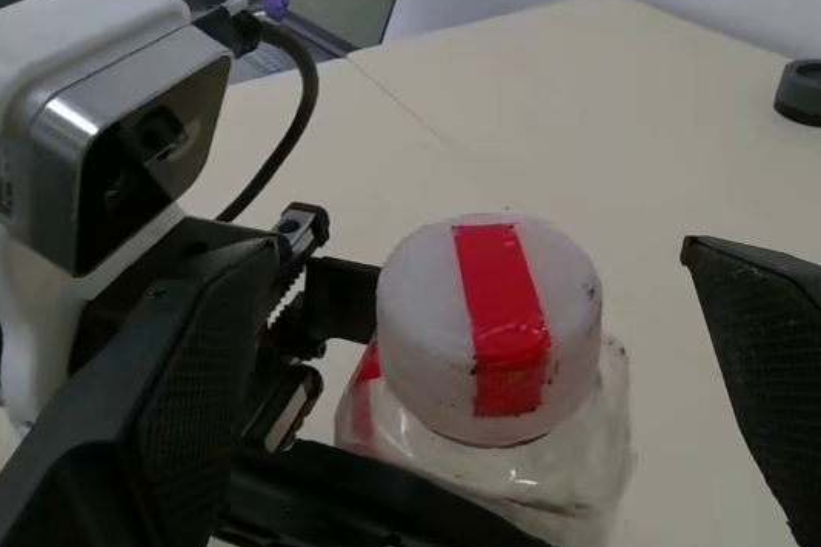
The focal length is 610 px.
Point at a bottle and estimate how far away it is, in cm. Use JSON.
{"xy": [491, 384], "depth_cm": 8.4}
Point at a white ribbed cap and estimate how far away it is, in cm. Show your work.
Pixel: (486, 298)
Edges: (489, 215), (489, 444)
Span in the image = 444 - 215 = 229 px
Physical span ≈ 3.5 cm
Depth = focal length · physical span / span in the image = 610 · 3.5 / 229 = 9.3 cm
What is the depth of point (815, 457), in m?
0.070
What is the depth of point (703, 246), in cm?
9.6
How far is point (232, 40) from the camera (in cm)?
14.8
